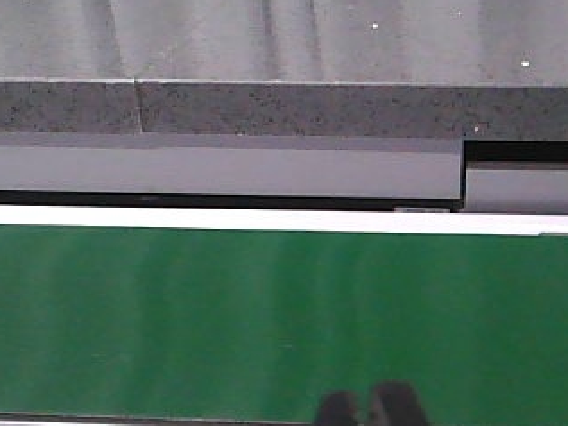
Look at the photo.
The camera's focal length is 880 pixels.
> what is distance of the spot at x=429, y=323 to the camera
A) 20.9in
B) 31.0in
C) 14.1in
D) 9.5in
C
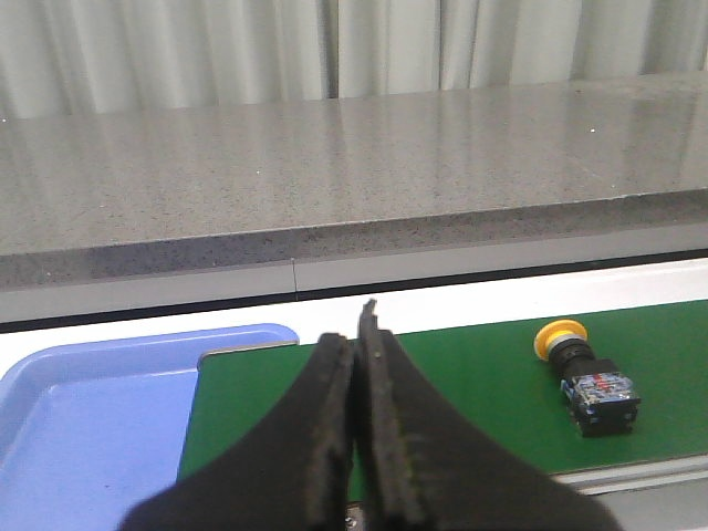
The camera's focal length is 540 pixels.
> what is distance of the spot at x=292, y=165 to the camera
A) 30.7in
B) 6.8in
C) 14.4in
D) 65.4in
A
